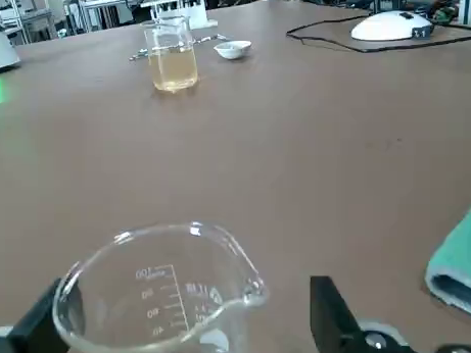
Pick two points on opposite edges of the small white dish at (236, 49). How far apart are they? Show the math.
Real size ~ 5.9 cm
Opposite edges: (216, 50), (248, 50)
Size in pixels = 248 - 216 = 32 px
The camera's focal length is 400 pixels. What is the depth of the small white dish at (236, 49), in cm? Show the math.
Distance = focal length * real size / size in pixels = 400 * 5.9 / 32 = 73.8 cm
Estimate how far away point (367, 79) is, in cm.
51.6
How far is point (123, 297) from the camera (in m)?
0.150
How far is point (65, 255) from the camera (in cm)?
25.9
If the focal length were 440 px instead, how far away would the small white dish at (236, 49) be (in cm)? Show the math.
Distance = focal length * real size / size in pixels = 440 * 5.9 / 32 = 81.1 cm
